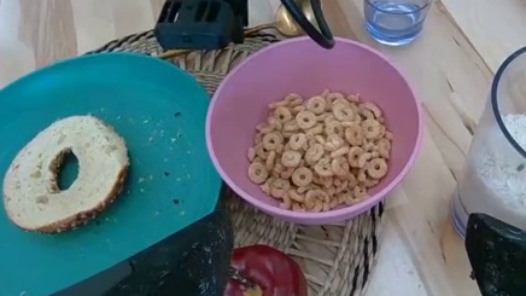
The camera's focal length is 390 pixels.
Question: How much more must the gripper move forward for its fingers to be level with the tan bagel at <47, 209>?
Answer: The tan bagel at <47, 209>: 17.7 cm.

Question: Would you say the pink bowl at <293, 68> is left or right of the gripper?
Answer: Hmm, left.

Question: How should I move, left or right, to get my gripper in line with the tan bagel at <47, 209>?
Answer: Left!

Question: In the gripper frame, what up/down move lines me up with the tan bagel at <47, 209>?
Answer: The gripper should go 8.7 cm down.

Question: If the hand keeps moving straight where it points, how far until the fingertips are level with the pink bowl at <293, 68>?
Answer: About 25.5 cm along the axis.

